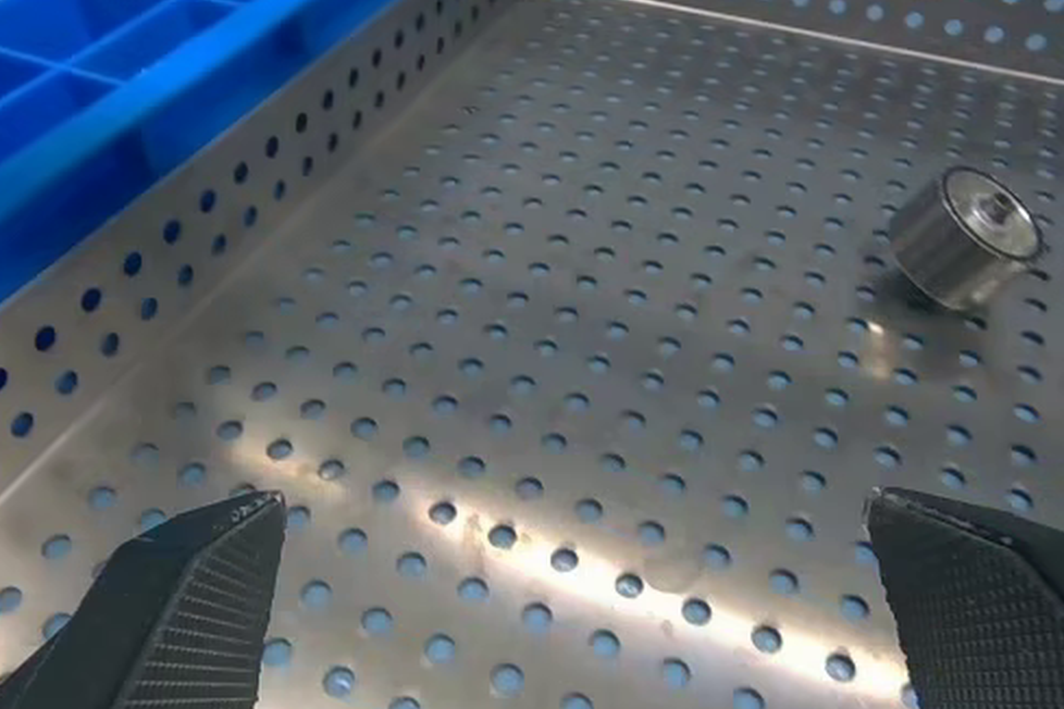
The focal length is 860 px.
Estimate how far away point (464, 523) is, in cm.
22.4
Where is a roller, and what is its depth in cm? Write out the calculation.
Location: (962, 238)
Opposite edges: (912, 283), (1012, 194)
Size in the image = sqrt((1012 - 912)^2 + (283 - 194)^2) = 134 px
Actual size: about 4.2 cm
Depth = focal length * actual size / size in the image = 860 * 4.2 / 134 = 27.0 cm
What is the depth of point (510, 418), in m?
0.25
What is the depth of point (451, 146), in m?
0.34
